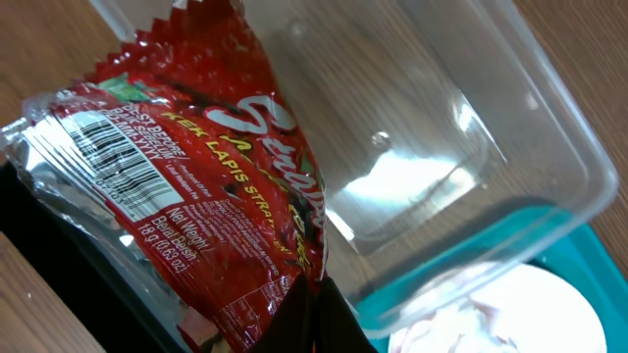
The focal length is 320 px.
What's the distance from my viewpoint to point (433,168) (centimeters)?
~28.5 centimeters
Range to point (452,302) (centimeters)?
~28.9 centimeters
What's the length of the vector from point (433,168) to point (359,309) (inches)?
~6.1 inches
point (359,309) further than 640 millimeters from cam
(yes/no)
no
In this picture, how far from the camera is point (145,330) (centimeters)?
~34.1 centimeters
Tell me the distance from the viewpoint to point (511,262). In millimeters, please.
~279 millimeters
